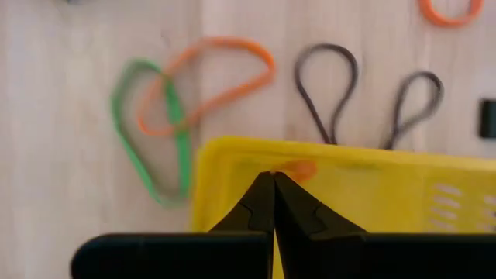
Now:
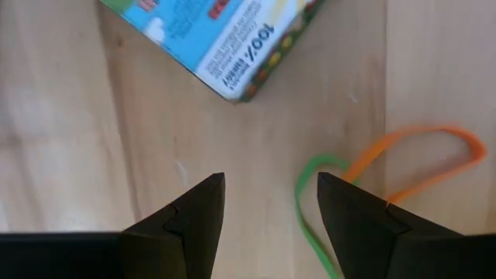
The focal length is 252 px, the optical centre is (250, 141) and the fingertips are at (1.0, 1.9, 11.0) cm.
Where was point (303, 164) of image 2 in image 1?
[122, 66]
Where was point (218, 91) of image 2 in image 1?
out of view
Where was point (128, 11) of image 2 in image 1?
out of view
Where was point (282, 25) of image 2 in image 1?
out of view
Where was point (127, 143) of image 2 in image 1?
out of view
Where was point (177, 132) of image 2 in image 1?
out of view
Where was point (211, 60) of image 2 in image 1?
out of view
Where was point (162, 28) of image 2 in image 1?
out of view
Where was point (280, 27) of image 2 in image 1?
out of view
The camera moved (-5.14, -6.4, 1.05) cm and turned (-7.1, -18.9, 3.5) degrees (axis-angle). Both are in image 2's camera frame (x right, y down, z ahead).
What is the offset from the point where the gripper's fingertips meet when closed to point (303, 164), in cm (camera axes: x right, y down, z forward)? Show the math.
In image 1: (122, 66)
Lens distortion: small
Corrected for the turn = (122, 66) rotated by (7.1, 18.9, -3.5) degrees = (207, 46)
Disparity in y = 46 − 164 = -118 px
Pixels from centre = 46 − 141 = -95 px
Depth = (focal length × move down − pixels from centre × move ahead) / disparity = (252 × (-6.4) − (-95) × 1.05) / (-118) = (-1612.8 − (-99.75)) / (-118) = -1513.05 / (-118) = 12.8 cm
Right of the camera = (x − centre x) × depth / focal length = (303 − 250) × 12.8 / 252 = 2.7 cm
Down from the camera = (y − centre y) × depth / focal length = (164 − 141) × 12.8 / 252 = 1.2 cm
Offset = (right, down, depth) − fingertips = (2.7, 1.2, 12.8) − (1.0, 1.9, 11.0) = (1.7, -0.7, 1.8) cm
Is that point where the fingertips would close? no
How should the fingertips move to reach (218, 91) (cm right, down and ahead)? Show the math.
In image 1: out of view, so can't triangulate
Estimated depth ≈ 9.8 cm
Right of the camera = (x − centre x) × depth / focal length = (218 − 250) × 9.8 / 252 = -1.2 cm
Down from the camera = (y − centre y) × depth / focal length = (91 − 141) × 9.8 / 252 = -1.9 cm
Offset = (right, down, depth) − fingertips = (-1.2, -1.9, 9.8) − (1.0, 1.9, 11.0) = (-2.2, -3.8, -1.2) cm
Is that point where the fingertips would close? no
